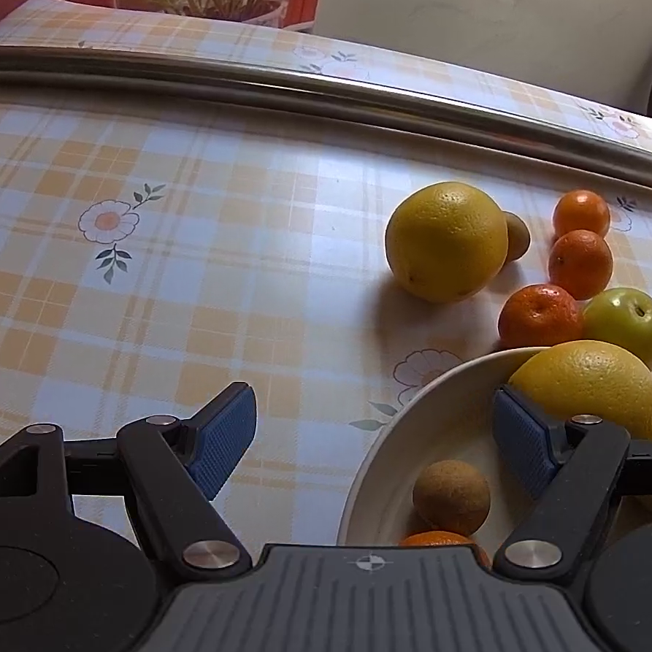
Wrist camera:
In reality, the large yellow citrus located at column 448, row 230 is 58 mm wide.
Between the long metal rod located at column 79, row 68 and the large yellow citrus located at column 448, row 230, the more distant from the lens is the long metal rod.
